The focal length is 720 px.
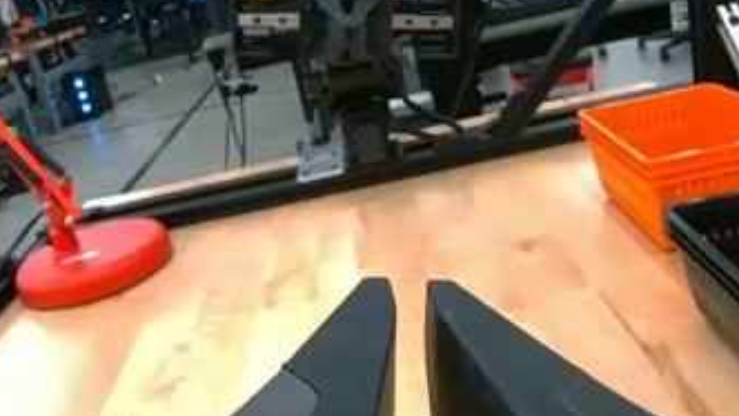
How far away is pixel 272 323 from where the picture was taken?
0.521 meters

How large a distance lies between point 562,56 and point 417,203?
0.765ft

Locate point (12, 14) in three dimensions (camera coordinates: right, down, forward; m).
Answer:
(-2.132, -1.154, 4.169)

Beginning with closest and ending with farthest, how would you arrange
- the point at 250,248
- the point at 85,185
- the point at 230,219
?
the point at 250,248, the point at 230,219, the point at 85,185

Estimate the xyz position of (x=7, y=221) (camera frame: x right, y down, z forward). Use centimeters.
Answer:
(-187.0, 7.0, 363.2)

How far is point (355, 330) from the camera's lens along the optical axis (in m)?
0.087

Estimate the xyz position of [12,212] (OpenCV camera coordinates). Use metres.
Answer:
(-1.900, 0.025, 3.736)

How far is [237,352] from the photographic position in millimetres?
493

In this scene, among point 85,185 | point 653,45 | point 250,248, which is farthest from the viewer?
point 85,185

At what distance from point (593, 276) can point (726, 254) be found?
8.8 cm

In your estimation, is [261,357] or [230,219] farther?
[230,219]

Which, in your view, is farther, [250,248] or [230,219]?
[230,219]

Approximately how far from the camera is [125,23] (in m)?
4.409

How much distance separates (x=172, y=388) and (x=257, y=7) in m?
0.302

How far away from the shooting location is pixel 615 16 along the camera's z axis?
1.022 metres

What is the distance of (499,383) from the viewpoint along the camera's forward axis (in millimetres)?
73

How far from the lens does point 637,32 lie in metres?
1.027

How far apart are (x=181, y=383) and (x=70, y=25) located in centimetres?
438.0

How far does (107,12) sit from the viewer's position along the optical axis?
435.9cm

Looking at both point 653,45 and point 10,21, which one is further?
point 10,21

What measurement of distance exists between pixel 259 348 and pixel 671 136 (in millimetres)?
376

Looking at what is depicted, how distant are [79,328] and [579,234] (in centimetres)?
40.6

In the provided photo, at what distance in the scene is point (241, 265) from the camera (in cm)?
63.7
